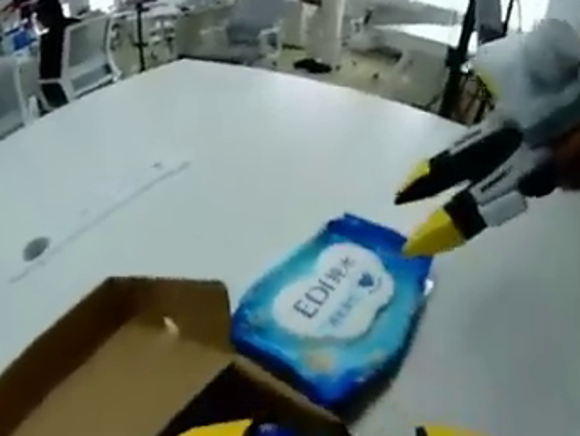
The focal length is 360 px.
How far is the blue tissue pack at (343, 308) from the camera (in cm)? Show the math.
Actual span ≈ 12.1 cm
Edges: (277, 265), (404, 348)
Span in the image = sqrt((404 - 277)^2 + (348 - 265)^2) = 152 px
Distance = focal length * actual span / span in the image = 360 * 12.1 / 152 = 28.7 cm
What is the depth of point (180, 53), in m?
3.101
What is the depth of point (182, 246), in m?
0.354
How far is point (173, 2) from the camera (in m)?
2.626
